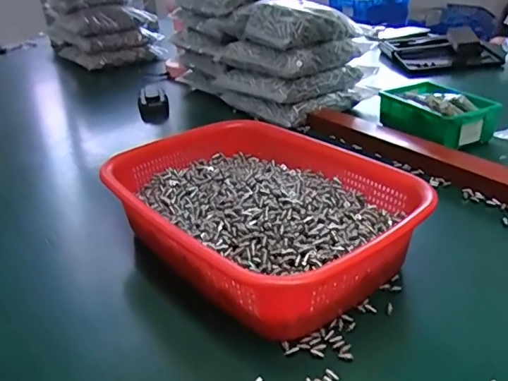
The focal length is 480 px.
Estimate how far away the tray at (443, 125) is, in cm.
68.4
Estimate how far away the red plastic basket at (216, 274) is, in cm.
45.4
